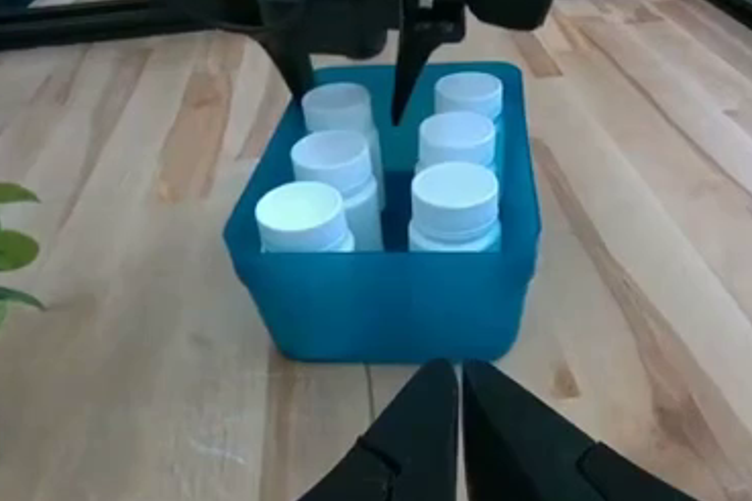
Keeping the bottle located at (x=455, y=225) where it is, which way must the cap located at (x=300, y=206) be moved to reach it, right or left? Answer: right
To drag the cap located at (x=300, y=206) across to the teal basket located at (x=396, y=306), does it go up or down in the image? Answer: down
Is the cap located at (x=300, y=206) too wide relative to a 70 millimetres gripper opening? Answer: No
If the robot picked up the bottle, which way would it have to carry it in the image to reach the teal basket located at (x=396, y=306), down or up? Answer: down
